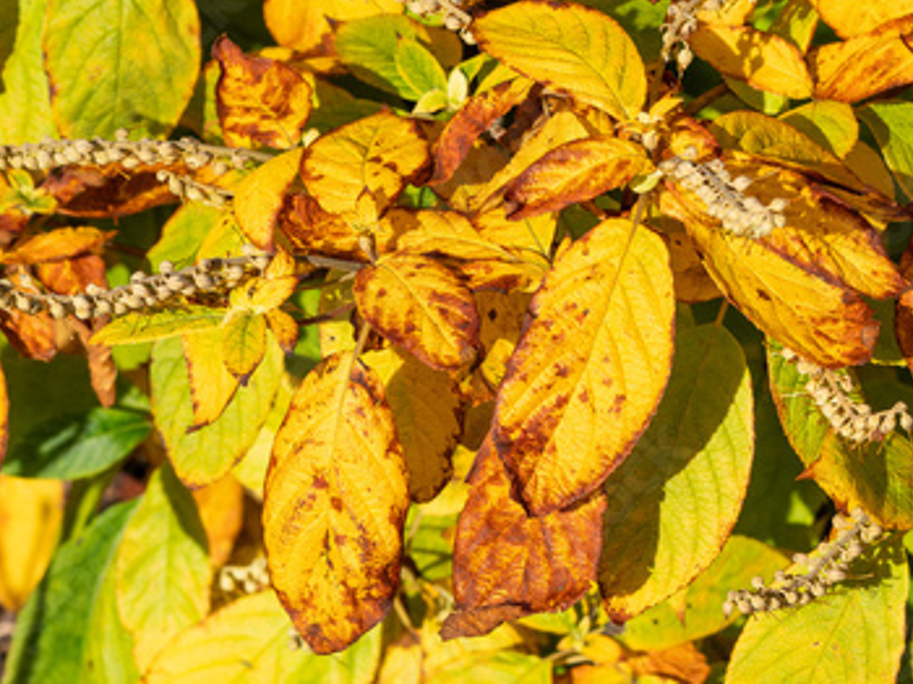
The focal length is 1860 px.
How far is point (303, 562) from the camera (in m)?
0.47
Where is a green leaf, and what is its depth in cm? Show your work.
Location: (679, 476)
Edges: (629, 617), (731, 335)
Size in the image = sqrt((731 - 629)^2 + (617 - 335)^2) = 300 px
True size ≈ 8.1 cm
Depth = focal length * true size / size in the image = 1860 * 8.1 / 300 = 50.2 cm
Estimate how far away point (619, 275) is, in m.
0.44
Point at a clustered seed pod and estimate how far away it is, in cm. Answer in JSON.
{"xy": [66, 150], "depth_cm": 48.4}
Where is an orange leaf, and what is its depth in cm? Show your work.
Location: (335, 505)
Edges: (332, 651), (340, 353)
Size in the image = sqrt((340 - 332)^2 + (651 - 353)^2) = 298 px
True size ≈ 7.5 cm
Depth = focal length * true size / size in the image = 1860 * 7.5 / 298 = 46.8 cm
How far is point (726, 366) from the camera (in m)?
0.51
